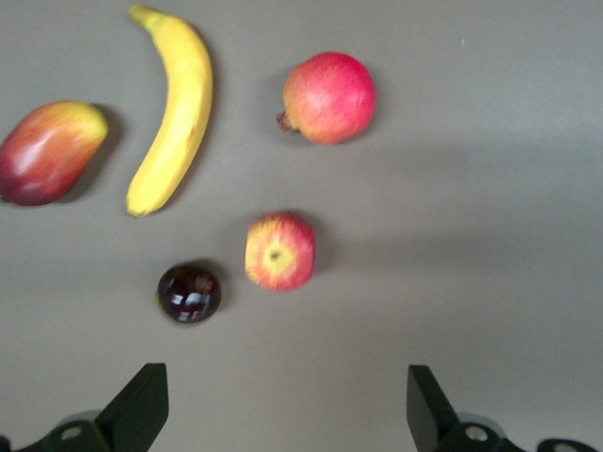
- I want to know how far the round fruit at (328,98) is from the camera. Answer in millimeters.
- 323mm.
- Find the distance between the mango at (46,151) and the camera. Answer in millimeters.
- 359mm.
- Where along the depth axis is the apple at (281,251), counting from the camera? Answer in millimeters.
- 355mm.
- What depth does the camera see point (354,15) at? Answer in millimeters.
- 377mm.
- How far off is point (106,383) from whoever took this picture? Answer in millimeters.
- 458mm.
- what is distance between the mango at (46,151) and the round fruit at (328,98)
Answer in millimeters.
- 248mm.
